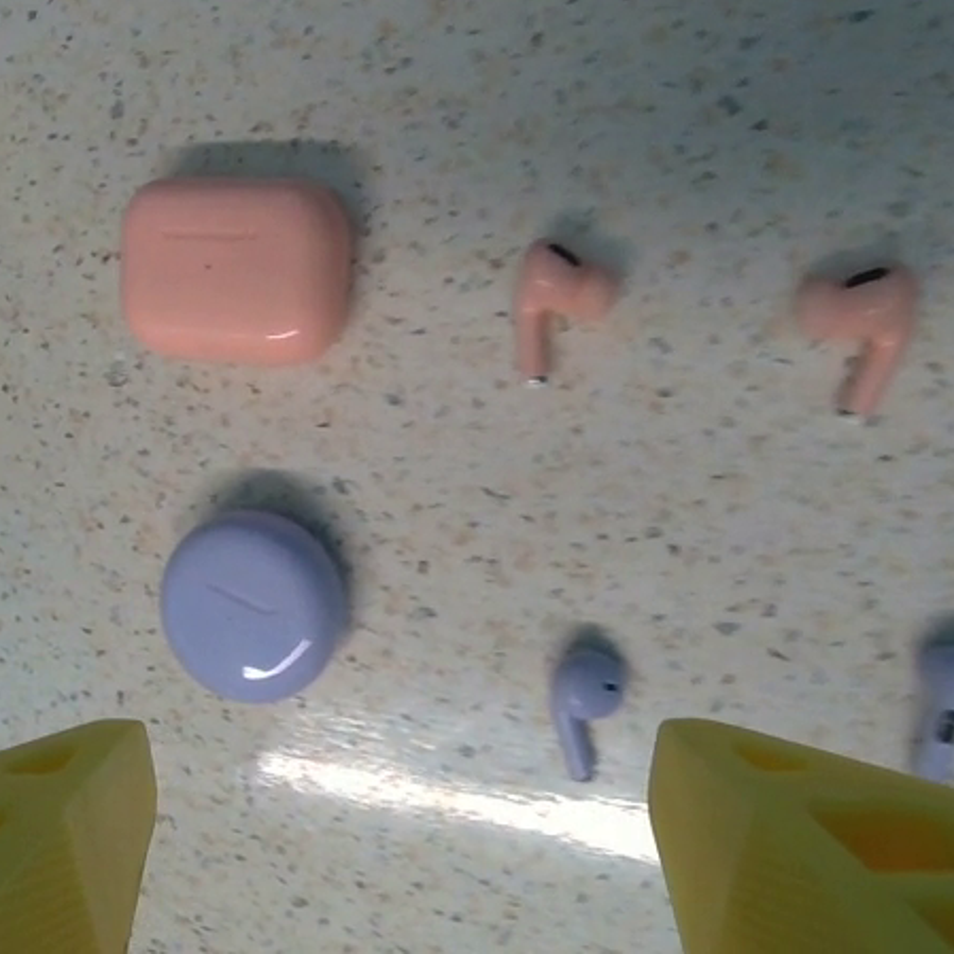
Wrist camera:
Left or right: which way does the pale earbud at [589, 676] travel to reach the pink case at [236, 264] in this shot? Left
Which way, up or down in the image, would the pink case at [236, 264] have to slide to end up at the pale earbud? Down
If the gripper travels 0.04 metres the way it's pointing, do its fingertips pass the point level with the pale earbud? No
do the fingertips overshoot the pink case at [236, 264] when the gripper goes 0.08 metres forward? No
